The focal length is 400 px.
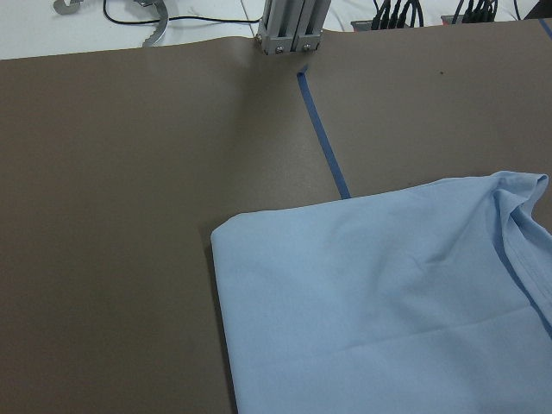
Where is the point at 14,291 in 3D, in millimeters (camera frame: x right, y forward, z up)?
(-203, 309, -63)

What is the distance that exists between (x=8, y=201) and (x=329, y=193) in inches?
11.26

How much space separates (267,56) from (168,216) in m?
0.222

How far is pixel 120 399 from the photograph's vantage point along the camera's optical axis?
0.291 meters

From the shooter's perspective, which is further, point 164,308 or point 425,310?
point 425,310

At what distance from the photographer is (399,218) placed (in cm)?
39.7

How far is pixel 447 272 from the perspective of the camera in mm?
377

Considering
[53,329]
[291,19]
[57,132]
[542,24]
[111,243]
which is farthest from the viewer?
[542,24]

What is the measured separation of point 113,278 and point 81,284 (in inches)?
0.95

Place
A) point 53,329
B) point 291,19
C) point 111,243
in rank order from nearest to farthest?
1. point 53,329
2. point 111,243
3. point 291,19

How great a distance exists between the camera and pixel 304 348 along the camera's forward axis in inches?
12.72

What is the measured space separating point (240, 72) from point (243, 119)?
0.063 meters

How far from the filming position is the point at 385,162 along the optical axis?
1.392 ft

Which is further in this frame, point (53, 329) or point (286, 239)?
point (286, 239)

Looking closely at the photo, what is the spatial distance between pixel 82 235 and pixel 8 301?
0.236 ft

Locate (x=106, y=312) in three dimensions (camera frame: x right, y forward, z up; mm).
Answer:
(-133, 315, -81)

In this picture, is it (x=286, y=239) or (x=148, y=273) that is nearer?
(x=148, y=273)

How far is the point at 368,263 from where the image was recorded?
0.367 m

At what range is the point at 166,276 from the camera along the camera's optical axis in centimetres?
33.5

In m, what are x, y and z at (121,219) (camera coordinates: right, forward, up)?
(-0.135, 0.348, -0.009)

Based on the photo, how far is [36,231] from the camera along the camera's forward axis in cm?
33.2

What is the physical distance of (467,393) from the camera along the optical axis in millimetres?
330

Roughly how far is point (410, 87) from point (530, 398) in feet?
1.117
